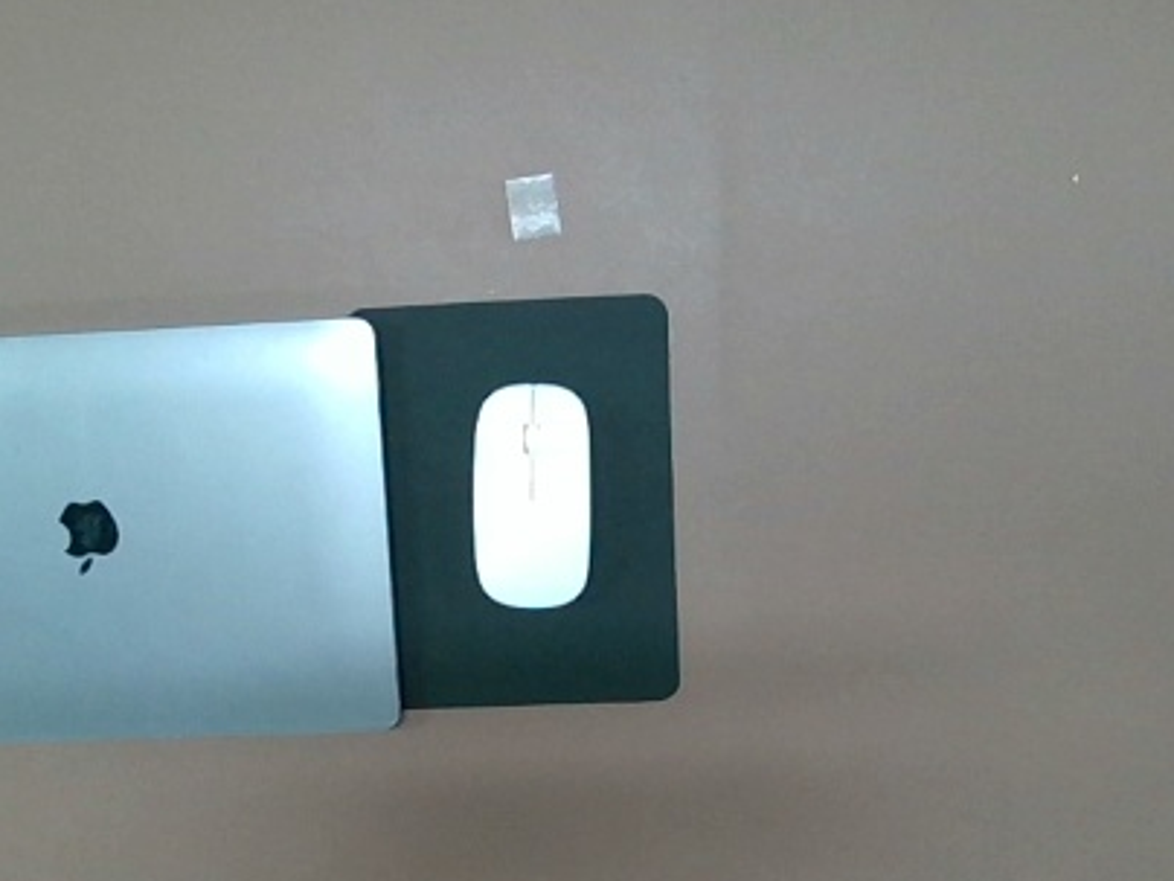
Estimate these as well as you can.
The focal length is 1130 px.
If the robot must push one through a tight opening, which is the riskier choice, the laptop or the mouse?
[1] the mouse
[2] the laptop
2
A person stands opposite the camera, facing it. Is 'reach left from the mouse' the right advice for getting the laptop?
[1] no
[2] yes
1
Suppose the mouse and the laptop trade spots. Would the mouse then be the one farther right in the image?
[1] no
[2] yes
1
